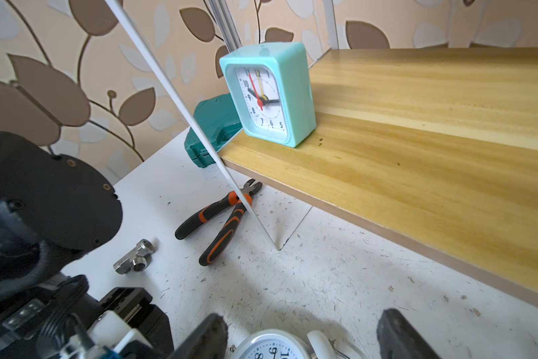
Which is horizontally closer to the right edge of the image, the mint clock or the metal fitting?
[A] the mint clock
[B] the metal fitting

A

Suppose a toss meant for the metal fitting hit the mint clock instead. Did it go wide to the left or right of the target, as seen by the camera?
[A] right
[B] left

A

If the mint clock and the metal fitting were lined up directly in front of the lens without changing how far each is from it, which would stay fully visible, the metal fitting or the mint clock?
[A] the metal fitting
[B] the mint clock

B

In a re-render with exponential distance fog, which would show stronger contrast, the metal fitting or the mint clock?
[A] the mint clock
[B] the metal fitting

A

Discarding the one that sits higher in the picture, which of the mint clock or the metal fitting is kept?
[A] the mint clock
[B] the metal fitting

B

